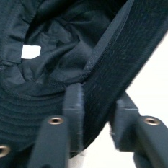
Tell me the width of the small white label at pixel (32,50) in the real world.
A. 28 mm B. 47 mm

A

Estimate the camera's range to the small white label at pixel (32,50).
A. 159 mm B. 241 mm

B

